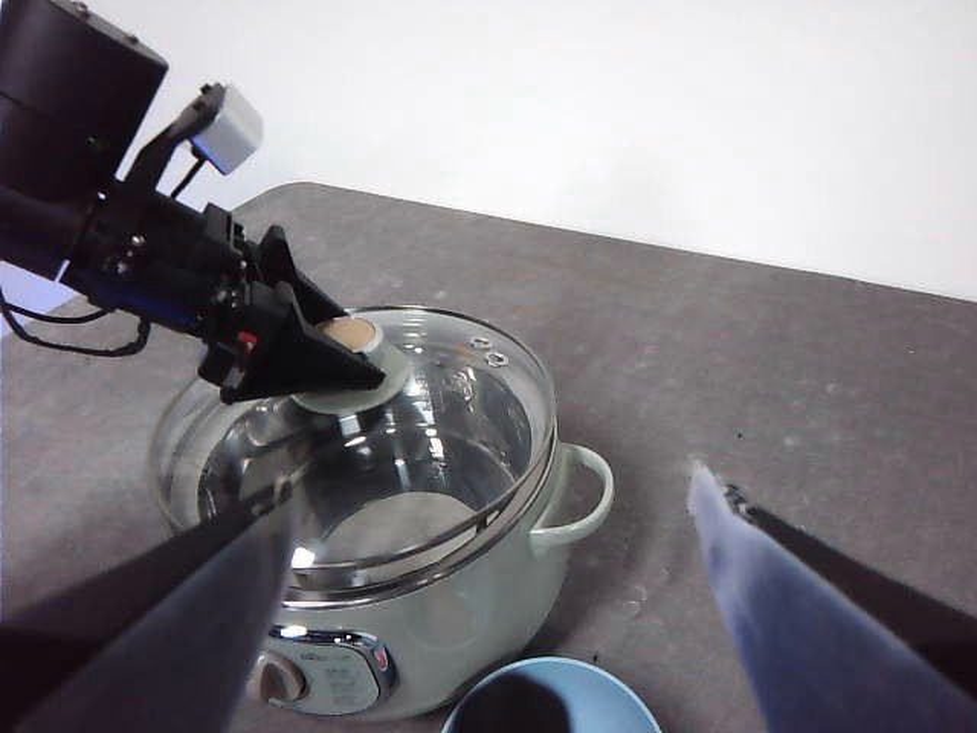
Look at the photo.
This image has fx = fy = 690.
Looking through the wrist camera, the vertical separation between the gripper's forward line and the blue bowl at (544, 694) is 241 mm down.
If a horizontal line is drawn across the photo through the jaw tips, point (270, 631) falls below it.
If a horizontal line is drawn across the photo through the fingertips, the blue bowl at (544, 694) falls below it.
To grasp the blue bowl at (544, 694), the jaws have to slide right.
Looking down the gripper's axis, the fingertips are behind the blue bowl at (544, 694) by 179 mm.
